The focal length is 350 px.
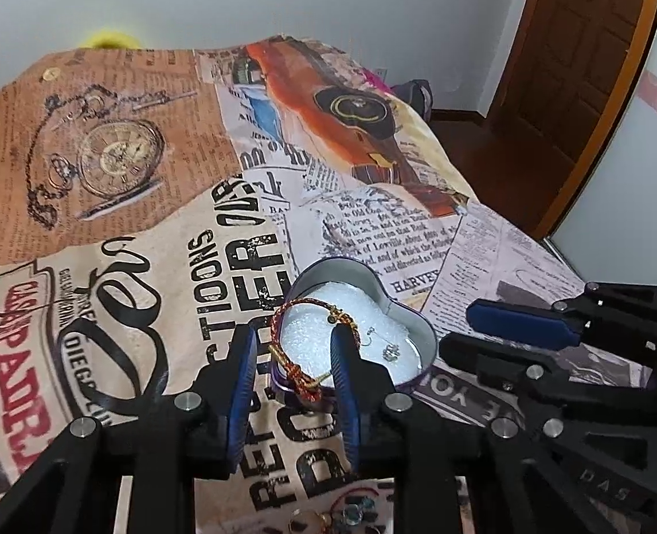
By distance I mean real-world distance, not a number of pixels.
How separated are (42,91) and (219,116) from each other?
11.63 inches

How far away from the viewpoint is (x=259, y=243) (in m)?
0.265

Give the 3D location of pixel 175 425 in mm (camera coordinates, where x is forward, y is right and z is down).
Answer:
(68, -33, 37)

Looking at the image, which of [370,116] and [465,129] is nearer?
[370,116]

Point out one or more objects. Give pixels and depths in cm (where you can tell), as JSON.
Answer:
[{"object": "purple heart-shaped tin", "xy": [411, 312], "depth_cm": 22.0}, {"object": "small silver earring", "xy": [388, 349], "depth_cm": 21.3}, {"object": "red-and-gold braided bracelet", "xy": [292, 369]}, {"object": "bedspread", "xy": [110, 336], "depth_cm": 21.4}, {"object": "wooden door", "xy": [581, 20]}]

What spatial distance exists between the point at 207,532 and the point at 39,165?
1.563 feet

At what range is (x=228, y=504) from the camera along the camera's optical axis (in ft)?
0.467

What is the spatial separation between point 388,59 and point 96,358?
1752mm

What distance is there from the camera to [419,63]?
1579 millimetres

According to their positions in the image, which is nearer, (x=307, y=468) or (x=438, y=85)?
(x=307, y=468)

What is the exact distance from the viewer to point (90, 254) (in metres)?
0.321

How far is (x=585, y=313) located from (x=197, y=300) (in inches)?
8.91

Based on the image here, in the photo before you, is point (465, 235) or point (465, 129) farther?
point (465, 129)

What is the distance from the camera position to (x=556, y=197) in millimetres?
1081

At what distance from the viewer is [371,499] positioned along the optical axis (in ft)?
0.525

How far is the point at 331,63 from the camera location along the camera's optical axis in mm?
639

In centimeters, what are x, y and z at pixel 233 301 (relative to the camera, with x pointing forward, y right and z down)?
(23.2, -6.4, 2.4)

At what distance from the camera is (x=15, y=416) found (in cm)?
14.1
